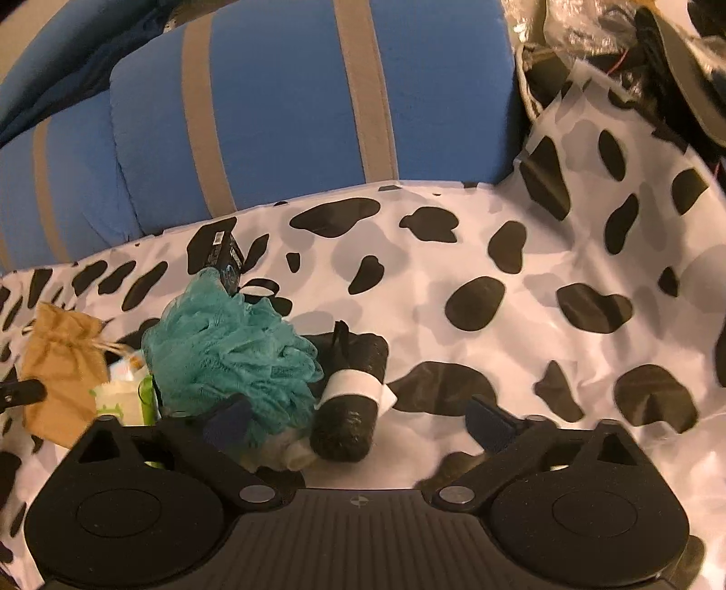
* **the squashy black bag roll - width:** 3.5 centimetres
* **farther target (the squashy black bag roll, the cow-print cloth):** the cow-print cloth
